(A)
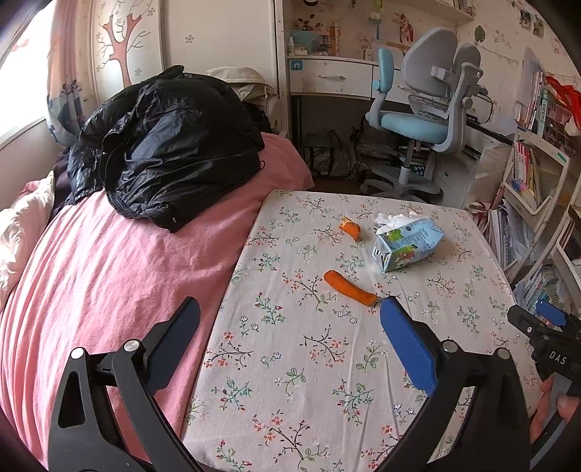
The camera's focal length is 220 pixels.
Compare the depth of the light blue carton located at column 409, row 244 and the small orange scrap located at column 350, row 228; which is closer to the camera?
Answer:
light blue carton
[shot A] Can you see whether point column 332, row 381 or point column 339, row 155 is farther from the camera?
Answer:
point column 339, row 155
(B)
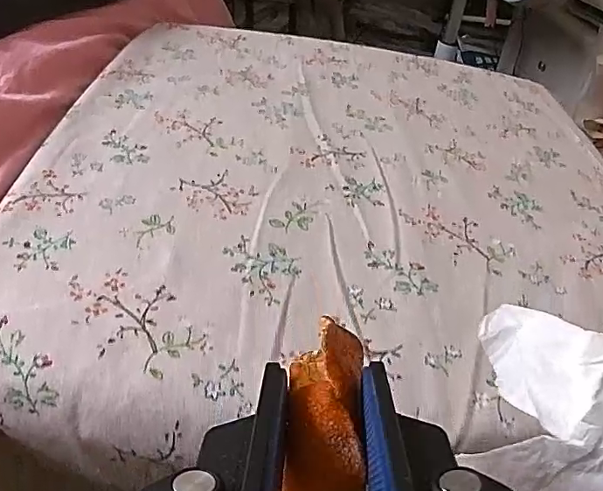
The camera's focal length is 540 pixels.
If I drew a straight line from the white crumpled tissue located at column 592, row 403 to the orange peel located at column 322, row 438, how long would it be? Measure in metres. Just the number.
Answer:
0.09
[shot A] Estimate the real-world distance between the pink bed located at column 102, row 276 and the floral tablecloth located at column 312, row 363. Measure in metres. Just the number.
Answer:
0.32
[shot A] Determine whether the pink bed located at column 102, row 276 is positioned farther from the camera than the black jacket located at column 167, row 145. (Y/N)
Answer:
N
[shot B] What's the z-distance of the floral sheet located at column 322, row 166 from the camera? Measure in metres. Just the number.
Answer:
0.39
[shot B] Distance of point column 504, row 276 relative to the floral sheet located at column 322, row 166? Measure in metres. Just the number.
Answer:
0.15
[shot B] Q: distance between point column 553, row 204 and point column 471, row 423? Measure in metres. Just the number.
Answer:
0.24
